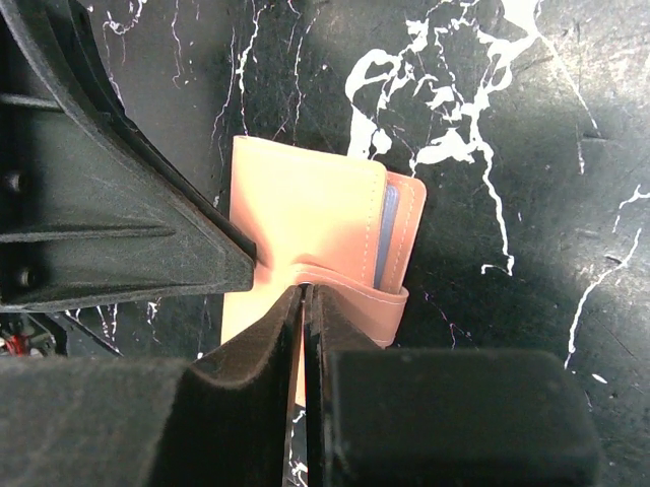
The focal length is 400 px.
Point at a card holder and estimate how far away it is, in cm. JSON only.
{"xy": [308, 205], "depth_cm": 14.9}
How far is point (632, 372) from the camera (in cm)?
12.4
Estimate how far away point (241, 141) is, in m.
0.158
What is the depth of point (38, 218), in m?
0.125
